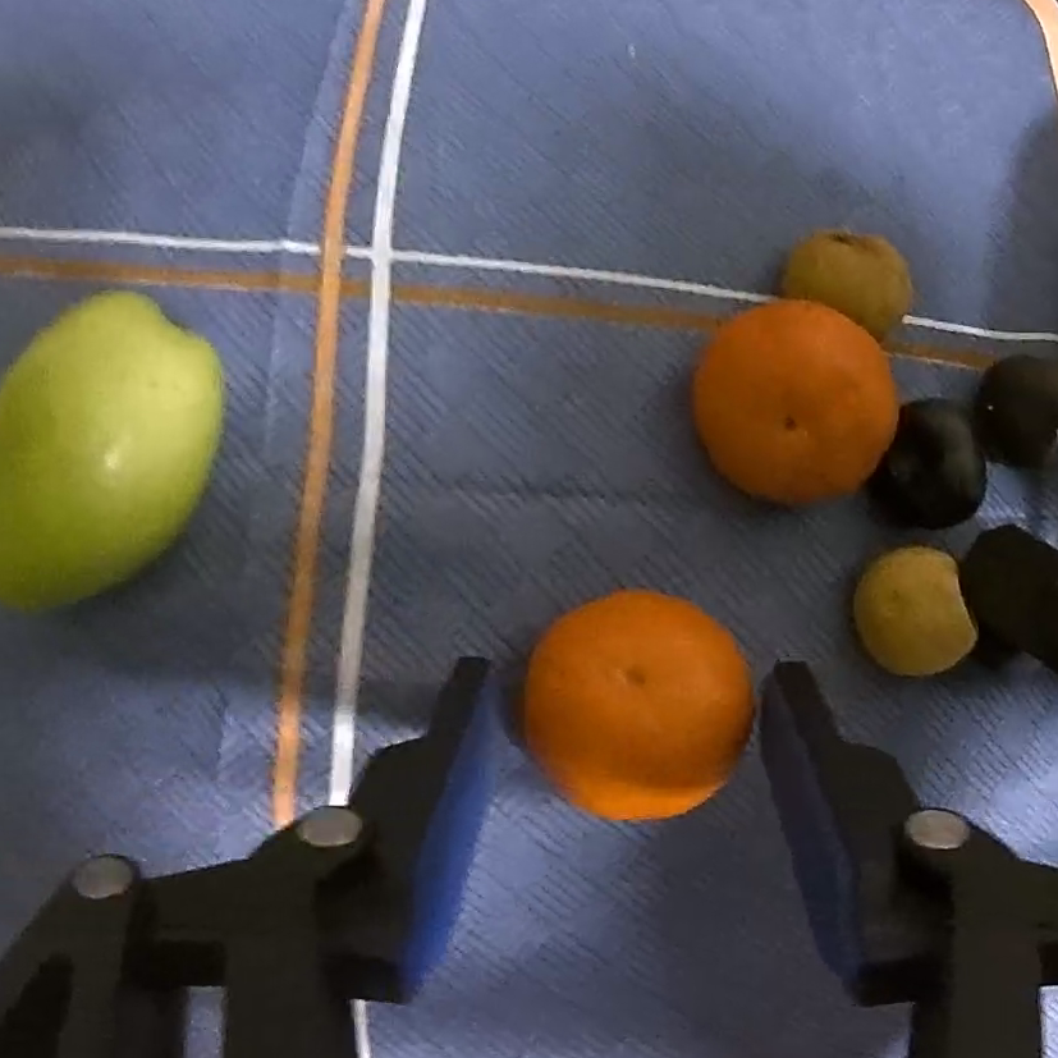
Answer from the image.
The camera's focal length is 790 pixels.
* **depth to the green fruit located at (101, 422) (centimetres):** 9.5
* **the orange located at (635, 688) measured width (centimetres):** 3.4
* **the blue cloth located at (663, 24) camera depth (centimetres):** 17.1
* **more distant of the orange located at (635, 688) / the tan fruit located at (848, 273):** tan fruit
